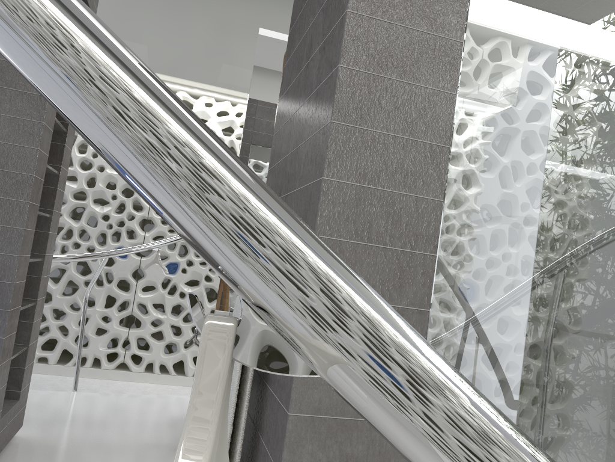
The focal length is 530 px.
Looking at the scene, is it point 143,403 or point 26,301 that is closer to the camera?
point 26,301

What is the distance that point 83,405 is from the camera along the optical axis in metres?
4.01

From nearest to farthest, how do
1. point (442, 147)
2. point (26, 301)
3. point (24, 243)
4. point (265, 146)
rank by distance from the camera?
point (442, 147) → point (24, 243) → point (26, 301) → point (265, 146)

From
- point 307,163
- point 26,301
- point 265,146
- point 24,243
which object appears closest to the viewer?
point 307,163

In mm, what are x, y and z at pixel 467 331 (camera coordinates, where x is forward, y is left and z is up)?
(1301, -391, -246)

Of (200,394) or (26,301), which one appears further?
(26,301)

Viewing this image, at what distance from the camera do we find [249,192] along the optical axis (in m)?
0.30

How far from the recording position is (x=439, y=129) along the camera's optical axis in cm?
130

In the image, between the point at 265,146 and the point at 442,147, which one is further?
the point at 265,146

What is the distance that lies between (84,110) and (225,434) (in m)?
0.21

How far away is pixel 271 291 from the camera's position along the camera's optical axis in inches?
11.7

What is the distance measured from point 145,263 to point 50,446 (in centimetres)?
260

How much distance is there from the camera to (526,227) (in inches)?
53.2

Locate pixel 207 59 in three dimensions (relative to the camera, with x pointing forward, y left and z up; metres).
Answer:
(5.41, 1.02, 1.74)

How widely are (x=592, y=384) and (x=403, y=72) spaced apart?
3.08 feet

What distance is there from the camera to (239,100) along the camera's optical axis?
5842 mm

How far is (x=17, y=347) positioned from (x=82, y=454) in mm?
728

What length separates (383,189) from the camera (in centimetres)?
125

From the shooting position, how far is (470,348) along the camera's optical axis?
1.30 meters

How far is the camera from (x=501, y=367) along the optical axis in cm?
132

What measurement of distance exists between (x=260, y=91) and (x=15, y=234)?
1819mm

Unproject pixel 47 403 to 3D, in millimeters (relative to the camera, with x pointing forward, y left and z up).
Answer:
(3948, 1925, -1275)

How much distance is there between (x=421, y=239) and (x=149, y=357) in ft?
16.0
